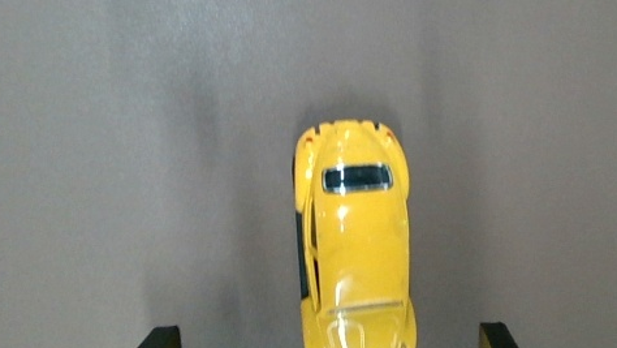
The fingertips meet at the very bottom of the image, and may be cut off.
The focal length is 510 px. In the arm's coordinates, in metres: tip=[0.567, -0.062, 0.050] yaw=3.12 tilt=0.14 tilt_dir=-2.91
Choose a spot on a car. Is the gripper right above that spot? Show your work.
Car: at (354, 248)
Spot straight below the gripper: (326, 297)
Error right in the image ~ 0.011 m
Error up in the image ~ 0.019 m
Image right, in the arm's axes = (cos(yaw), sin(yaw)) = (cos(3.12), sin(3.12)) = (-1.000, 0.022)
Image up, in the arm's axes = (-sin(yaw), cos(yaw)) = (-0.022, -1.000)
Move = error right * image right + error up * image up = 0.011 * (-1.000, 0.022) + 0.019 * (-0.022, -1.000) = (-0.011, -0.019) m
New position = tip + move = (0.567, -0.062) + (-0.011, -0.019) = (0.556, -0.081) m
Distance to move = sqrt((-0.011)**2 + (-0.019)**2) = 0.022 m
Lined up (within 0.02 m)? 0.022 >= 0.02, so no
